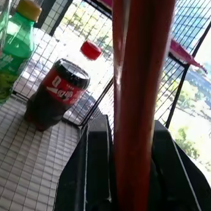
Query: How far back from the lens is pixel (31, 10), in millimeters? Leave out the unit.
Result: 293
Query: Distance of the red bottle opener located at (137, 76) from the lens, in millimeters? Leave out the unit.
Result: 51
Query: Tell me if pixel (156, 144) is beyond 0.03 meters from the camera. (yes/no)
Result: Yes.
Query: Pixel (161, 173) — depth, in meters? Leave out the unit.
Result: 0.064
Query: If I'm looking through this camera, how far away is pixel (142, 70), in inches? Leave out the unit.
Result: 2.0
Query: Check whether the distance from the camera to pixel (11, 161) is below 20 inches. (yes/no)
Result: Yes.
